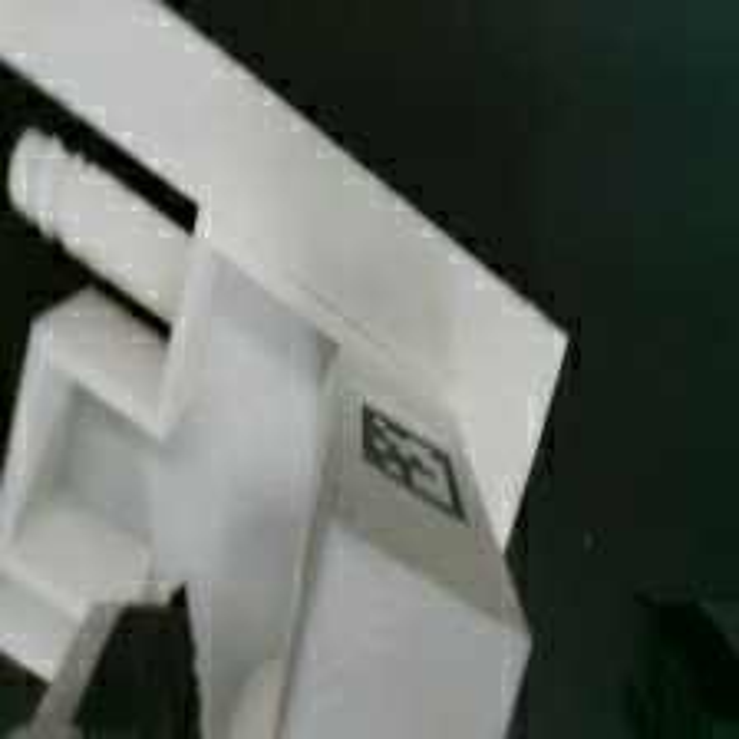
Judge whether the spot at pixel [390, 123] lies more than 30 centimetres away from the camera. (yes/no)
No.
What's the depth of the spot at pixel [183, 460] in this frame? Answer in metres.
0.159 metres.
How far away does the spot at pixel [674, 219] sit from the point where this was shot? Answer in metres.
0.159 metres.
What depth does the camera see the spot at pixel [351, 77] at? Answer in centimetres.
14.9 centimetres.
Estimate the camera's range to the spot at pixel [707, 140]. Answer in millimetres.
156 millimetres.
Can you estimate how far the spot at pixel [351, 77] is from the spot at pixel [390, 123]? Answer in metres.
0.013 metres.
